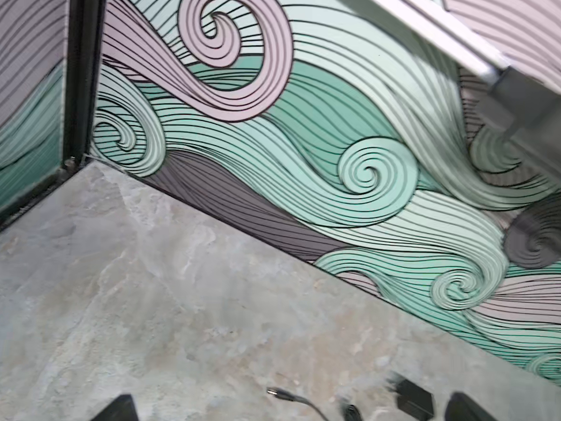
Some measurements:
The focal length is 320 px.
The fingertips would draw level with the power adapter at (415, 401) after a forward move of 9.4 in.
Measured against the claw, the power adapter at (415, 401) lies right.
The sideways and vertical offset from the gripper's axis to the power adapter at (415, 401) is 7.2 in right and 13.0 in down.
